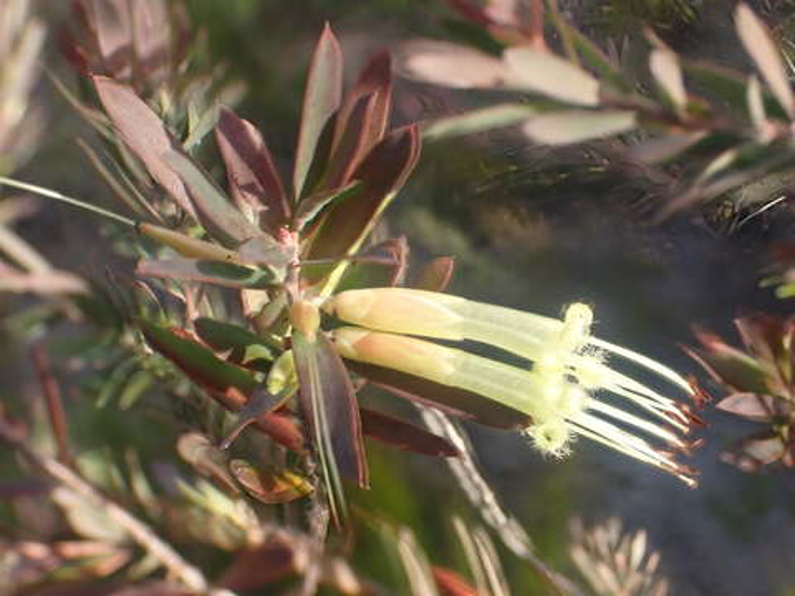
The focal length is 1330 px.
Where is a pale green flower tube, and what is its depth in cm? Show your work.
Location: (509, 338)
Edges: (330, 298), (691, 391)
Apparent size = √((691 - 330)² + (391 - 298)²) = 373 px
Physical size ≈ 4.7 cm
Distance from the camera = focal length × physical size / apparent size = 1330 × 4.7 / 373 = 16.8 cm
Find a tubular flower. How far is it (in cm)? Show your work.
Location: (519, 388)
Edges: (330, 298), (688, 427)
Apparent size = √((688 - 330)² + (427 - 298)²) = 381 px
Physical size ≈ 4.8 cm
Distance from the camera = focal length × physical size / apparent size = 1330 × 4.8 / 381 = 16.8 cm
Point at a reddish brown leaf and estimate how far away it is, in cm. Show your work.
Location: (443, 396)
Edges: (348, 366), (529, 424)
Apparent size = √((529 - 348)² + (424 - 366)²) = 190 px
Physical size ≈ 2.4 cm
Distance from the camera = focal length × physical size / apparent size = 1330 × 2.4 / 190 = 16.8 cm
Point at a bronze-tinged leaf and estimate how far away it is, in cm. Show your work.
Location: (330, 416)
Edges: (302, 333), (343, 519)
Apparent size = √((343 - 302)² + (519 - 333)²) = 190 px
Physical size ≈ 2.3 cm
Distance from the camera = focal length × physical size / apparent size = 1330 × 2.3 / 190 = 16.1 cm
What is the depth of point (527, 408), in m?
0.167
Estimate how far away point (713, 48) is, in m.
0.220
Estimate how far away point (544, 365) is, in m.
0.167
